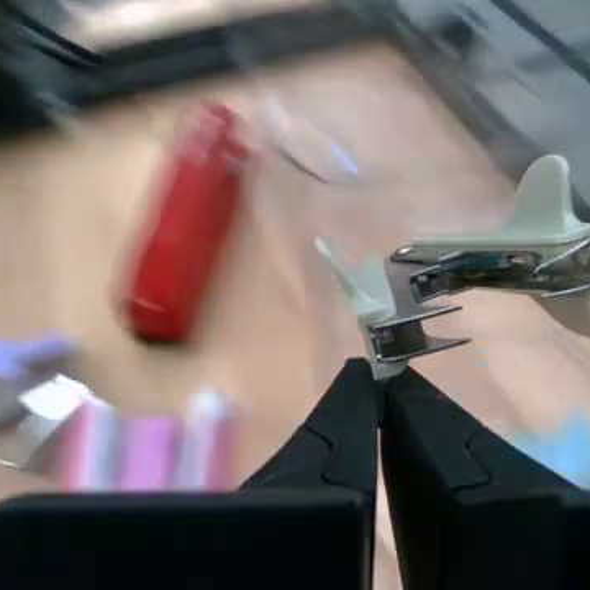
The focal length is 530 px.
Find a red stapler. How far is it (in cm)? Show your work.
Pixel: (190, 213)
Edge pixels: (150, 210), (225, 238)
Size in the image = √((225 − 150)² + (238 − 210)²) = 80 px
Actual size ≈ 5.0 cm
Distance from the camera = focal length × actual size / size in the image = 530 × 5.0 / 80 = 33.1 cm
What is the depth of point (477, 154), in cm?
41.3
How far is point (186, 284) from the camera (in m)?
0.304
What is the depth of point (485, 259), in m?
0.111
